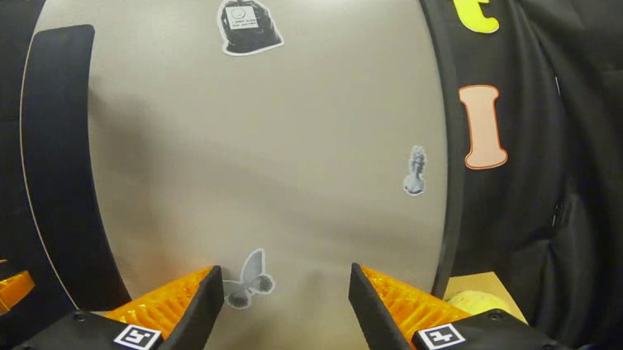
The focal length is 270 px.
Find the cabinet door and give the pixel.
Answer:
(268, 162)

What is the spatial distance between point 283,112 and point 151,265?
0.14 m

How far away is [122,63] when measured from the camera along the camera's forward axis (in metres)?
0.11

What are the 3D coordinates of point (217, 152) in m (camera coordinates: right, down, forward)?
(-0.055, -0.015, 0.148)

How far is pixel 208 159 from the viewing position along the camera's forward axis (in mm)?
146

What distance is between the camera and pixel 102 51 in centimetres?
10.1

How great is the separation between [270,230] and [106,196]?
0.351 feet

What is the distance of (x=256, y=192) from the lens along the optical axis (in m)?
0.16

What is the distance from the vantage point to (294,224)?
180 millimetres

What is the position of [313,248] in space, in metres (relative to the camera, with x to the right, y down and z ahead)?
(0.002, 0.062, 0.191)

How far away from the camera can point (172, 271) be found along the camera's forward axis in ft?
0.45

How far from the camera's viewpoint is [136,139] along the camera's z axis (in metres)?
0.12

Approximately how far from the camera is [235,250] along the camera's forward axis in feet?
0.52

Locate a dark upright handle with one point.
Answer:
(57,162)

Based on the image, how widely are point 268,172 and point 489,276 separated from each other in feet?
2.63

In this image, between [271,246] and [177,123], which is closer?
[177,123]

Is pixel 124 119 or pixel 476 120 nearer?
pixel 124 119

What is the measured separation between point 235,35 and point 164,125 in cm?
8.3

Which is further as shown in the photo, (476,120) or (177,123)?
(476,120)
